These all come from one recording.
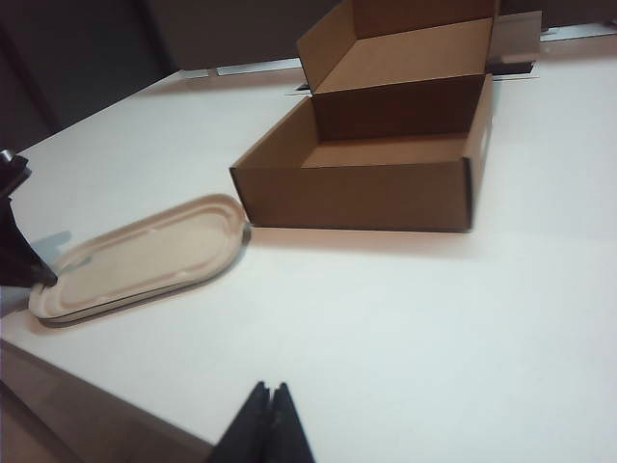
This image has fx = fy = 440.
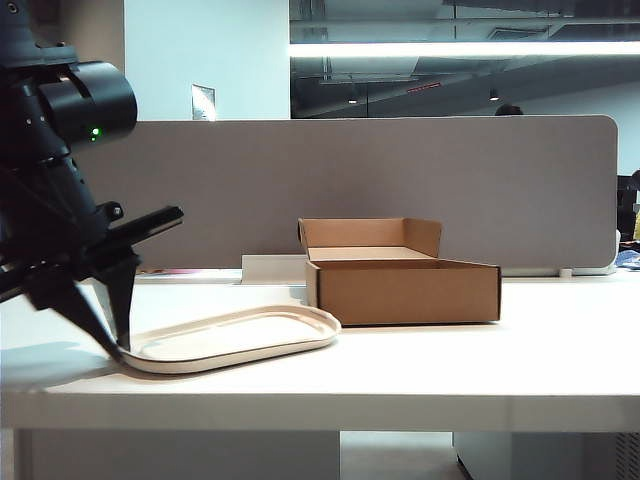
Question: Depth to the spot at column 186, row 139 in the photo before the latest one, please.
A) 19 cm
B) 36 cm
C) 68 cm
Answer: C) 68 cm

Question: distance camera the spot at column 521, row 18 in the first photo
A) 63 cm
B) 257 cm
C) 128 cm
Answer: A) 63 cm

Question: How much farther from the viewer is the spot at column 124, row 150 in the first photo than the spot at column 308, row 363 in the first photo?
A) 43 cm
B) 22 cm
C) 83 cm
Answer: A) 43 cm

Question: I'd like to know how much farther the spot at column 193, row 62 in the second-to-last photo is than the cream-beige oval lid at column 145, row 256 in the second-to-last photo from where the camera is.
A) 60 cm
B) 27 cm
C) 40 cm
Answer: A) 60 cm

